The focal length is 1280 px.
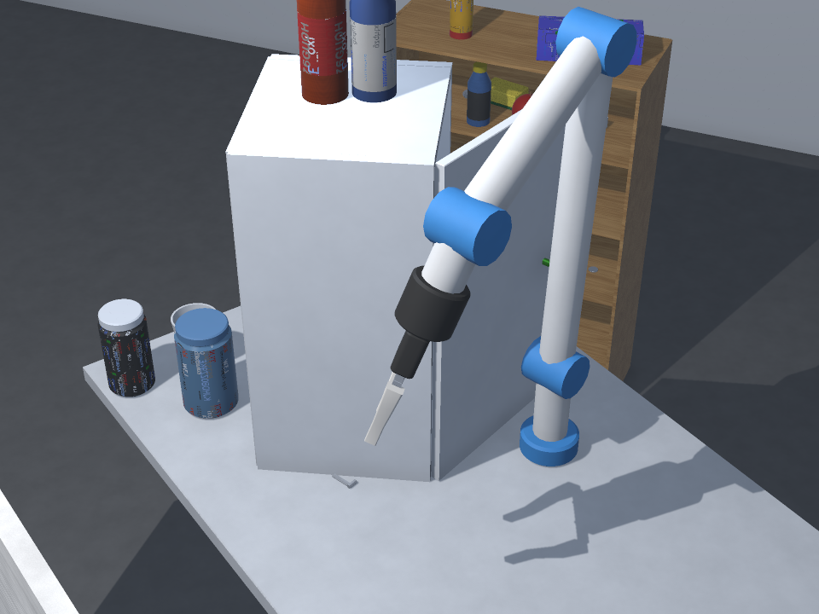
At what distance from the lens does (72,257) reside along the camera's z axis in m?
3.71

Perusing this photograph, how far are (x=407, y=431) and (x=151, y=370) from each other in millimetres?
441

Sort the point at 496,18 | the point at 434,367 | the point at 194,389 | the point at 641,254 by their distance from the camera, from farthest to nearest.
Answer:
the point at 641,254 > the point at 496,18 > the point at 194,389 > the point at 434,367

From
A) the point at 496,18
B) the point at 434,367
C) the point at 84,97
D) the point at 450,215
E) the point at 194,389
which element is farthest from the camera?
the point at 84,97

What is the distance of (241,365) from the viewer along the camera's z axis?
200.6cm

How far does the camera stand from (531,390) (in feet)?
6.29

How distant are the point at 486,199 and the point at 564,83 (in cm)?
18.3

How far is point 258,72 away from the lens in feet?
15.30

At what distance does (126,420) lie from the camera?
1.90 m

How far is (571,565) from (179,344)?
63.0 centimetres

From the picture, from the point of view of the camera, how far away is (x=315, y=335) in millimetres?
1663

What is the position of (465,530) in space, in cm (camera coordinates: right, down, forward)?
(7.5, 29.9, 172.2)

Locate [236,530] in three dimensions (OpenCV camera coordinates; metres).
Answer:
(-0.232, 0.300, 1.721)

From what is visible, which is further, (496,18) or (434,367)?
(496,18)

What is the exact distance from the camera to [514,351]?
5.977 feet

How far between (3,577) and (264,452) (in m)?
0.73

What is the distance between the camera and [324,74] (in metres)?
1.59

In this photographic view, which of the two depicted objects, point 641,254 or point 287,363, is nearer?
point 287,363

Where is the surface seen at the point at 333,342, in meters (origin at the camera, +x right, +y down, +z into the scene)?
(-0.098, 0.046, 1.666)

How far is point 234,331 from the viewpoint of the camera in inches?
81.74

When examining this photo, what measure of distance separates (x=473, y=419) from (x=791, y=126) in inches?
107.06

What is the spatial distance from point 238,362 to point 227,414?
124mm

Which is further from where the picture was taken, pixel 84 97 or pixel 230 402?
pixel 84 97
